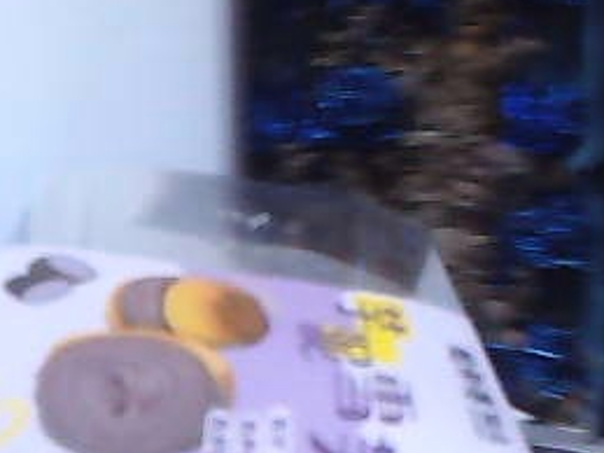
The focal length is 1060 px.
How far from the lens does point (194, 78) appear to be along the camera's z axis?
0.656 m

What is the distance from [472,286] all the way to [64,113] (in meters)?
0.276

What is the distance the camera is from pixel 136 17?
645 mm

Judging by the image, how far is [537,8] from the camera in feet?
1.867

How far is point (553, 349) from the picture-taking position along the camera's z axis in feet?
1.813

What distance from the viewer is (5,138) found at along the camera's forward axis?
0.656 meters

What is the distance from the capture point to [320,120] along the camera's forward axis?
557 millimetres

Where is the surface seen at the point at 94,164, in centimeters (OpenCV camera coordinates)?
(-13.0, -3.9, 66.4)

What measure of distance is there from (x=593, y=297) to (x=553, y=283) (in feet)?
0.074

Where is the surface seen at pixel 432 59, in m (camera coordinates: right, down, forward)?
(0.071, -0.090, 0.572)

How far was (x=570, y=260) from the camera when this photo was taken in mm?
557

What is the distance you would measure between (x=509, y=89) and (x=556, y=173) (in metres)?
0.052

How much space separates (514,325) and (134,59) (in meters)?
0.282

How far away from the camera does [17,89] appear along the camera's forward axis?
25.60 inches

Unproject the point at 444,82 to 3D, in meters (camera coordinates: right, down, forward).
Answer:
(0.077, -0.078, 0.572)

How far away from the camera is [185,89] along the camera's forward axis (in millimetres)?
658
